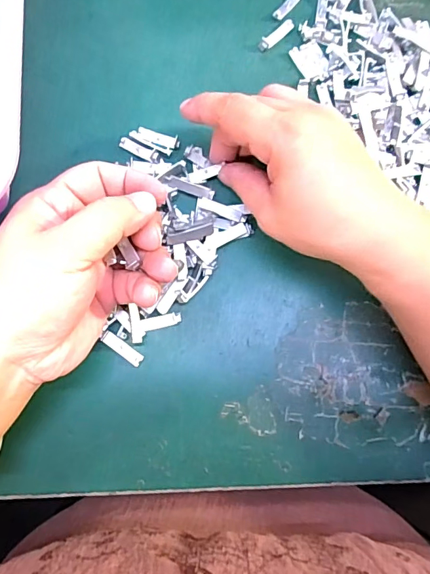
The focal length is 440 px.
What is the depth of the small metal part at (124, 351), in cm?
25.9
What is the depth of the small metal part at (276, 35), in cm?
30.5
